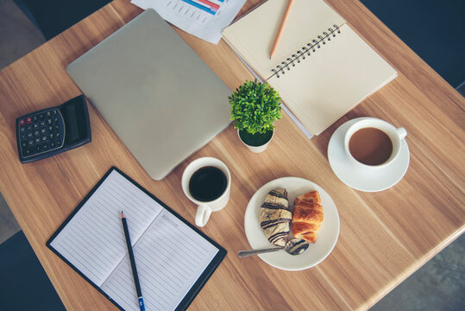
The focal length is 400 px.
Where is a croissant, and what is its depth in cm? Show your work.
Location: (276, 217)
Opposite edges: (275, 189), (276, 244)
Apparent size = √((276 − 275)² + (244 − 189)²) = 55 px
Actual size ≈ 10.1 cm
Depth = focal length × actual size / apparent size = 400 × 10.1 / 55 = 73.5 cm
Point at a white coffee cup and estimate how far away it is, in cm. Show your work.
Location: (209, 205)
Opposite edges: (205, 157), (205, 224)
Apparent size = 224 − 157 = 67 px
Actual size ≈ 12.3 cm
Depth = focal length × actual size / apparent size = 400 × 12.3 / 67 = 73.4 cm
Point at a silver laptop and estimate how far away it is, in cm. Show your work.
Location: (153, 92)
Opposite edges: (106, 39), (201, 146)
Apparent size = √((201 − 106)² + (146 − 39)²) = 143 px
Actual size ≈ 29.9 cm
Depth = focal length × actual size / apparent size = 400 × 29.9 / 143 = 83.6 cm
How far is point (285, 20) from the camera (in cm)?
86.8
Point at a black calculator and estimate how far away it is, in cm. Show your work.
Location: (53, 130)
Opposite edges: (18, 147), (88, 113)
Apparent size = √((88 − 18)² + (147 − 113)²) = 78 px
Actual size ≈ 16.1 cm
Depth = focal length × actual size / apparent size = 400 × 16.1 / 78 = 82.6 cm
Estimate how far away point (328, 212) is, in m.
0.75
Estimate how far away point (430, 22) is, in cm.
98.2
